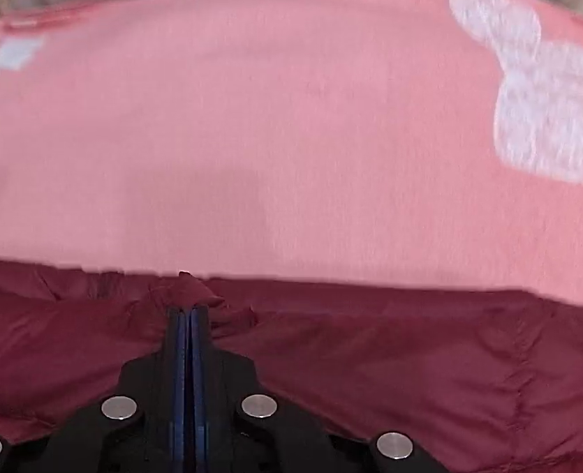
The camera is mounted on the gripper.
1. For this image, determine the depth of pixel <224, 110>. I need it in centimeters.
Maybe 31.6 cm.
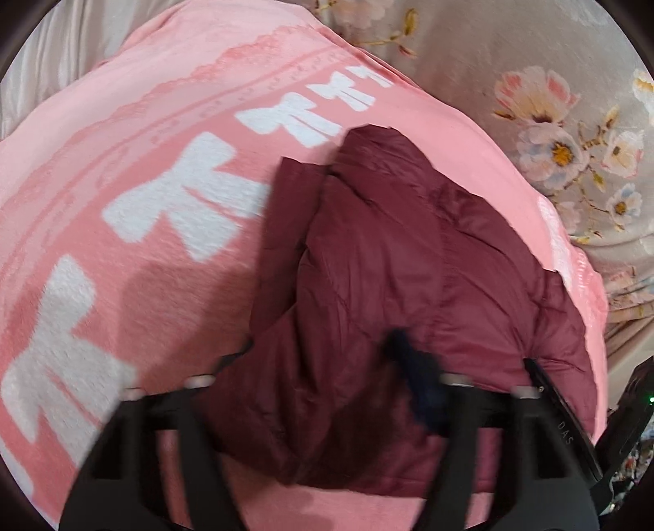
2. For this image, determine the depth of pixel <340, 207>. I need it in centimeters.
Maybe 14.0 cm.
